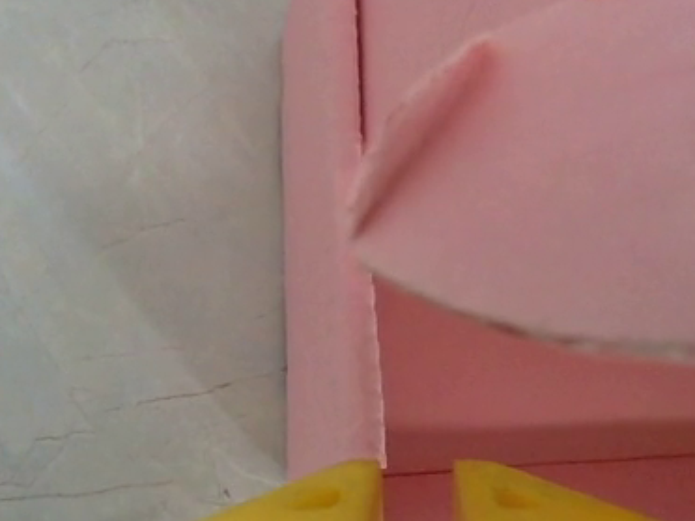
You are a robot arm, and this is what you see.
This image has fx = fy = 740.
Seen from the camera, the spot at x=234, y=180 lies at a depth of 159mm.
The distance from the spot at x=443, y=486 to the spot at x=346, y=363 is 49mm.
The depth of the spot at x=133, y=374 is 142mm.
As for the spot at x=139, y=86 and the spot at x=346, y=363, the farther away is the spot at x=139, y=86.
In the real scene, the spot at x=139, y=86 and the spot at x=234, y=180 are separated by 28mm, point to point.
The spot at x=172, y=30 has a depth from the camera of 163mm.
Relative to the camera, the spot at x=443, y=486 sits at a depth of 147mm.
